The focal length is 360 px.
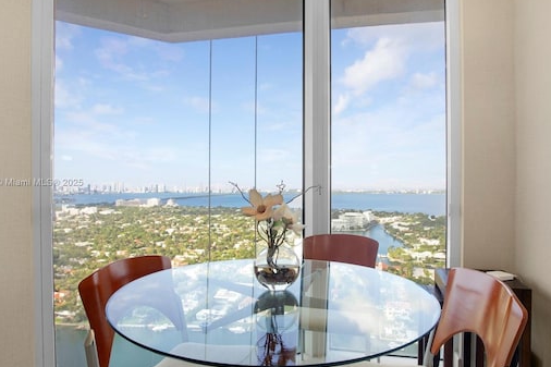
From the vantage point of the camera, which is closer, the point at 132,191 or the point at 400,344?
the point at 400,344

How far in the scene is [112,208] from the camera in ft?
6.83

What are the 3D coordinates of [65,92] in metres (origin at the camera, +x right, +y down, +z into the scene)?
(-1.10, -0.48, 1.94)

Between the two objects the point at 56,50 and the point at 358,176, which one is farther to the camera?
the point at 358,176

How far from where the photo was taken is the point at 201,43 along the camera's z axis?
7.81 feet

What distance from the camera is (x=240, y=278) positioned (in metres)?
1.73

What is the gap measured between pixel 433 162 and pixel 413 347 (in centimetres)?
133

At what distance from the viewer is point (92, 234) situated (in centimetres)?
203

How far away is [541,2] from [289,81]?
156 cm

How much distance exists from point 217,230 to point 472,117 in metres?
1.85

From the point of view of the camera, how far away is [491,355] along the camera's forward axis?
110 cm

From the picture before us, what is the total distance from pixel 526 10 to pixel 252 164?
1.94m

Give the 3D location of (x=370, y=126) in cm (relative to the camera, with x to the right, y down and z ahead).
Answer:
(70, -41, 259)

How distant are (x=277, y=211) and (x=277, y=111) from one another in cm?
139

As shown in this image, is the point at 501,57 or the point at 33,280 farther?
the point at 501,57

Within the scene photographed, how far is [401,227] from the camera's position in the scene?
2.56 meters

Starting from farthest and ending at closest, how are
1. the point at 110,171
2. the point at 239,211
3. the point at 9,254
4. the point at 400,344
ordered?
the point at 239,211
the point at 110,171
the point at 9,254
the point at 400,344

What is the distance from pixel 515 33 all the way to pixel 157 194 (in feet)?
8.04

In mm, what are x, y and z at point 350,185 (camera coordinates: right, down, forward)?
(555, 16, 2627)

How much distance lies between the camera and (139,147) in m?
2.16

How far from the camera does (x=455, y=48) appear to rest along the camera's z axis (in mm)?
2347

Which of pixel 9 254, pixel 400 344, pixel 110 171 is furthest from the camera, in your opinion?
pixel 110 171

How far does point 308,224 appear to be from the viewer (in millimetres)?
2630
